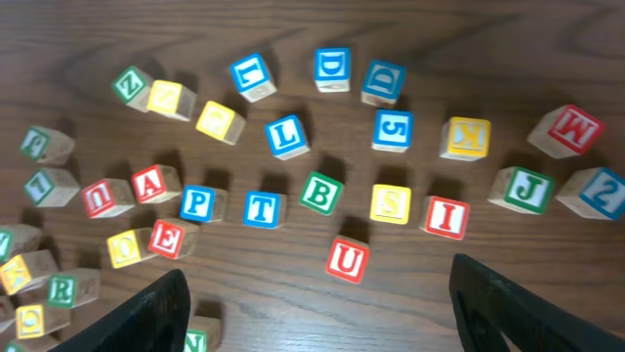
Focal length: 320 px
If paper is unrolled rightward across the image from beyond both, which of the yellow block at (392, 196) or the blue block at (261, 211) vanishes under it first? The blue block
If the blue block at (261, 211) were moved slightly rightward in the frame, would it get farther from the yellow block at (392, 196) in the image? No
